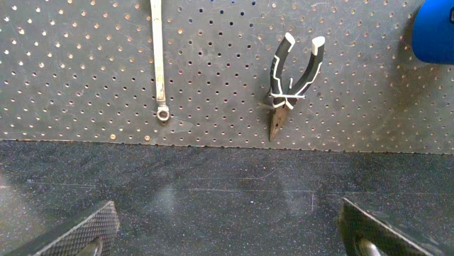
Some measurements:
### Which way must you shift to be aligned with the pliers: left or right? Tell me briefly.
Going by the photo, right.

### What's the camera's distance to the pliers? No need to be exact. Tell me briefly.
Roughly 30 cm from the viewpoint.

